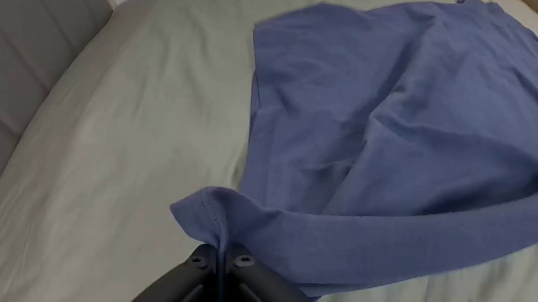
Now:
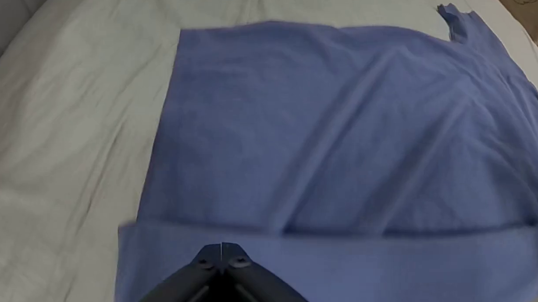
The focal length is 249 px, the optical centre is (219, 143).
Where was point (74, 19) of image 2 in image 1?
[94, 108]
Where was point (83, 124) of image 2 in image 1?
[124, 289]
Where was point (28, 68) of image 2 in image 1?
[47, 177]
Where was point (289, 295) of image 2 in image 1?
on the gripper
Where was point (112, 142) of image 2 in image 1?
out of view
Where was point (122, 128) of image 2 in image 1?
out of view
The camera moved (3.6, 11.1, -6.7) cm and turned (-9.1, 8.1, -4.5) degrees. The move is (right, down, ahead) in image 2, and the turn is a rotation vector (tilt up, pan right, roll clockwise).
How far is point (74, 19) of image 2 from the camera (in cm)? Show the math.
In image 1: (94, 108)
Lens distortion: too large to triangulate
Estimated depth: about 38.7 cm
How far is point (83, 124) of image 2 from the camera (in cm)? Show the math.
In image 1: (124, 289)
Lens distortion: too large to triangulate
Estimated depth: about 25.4 cm
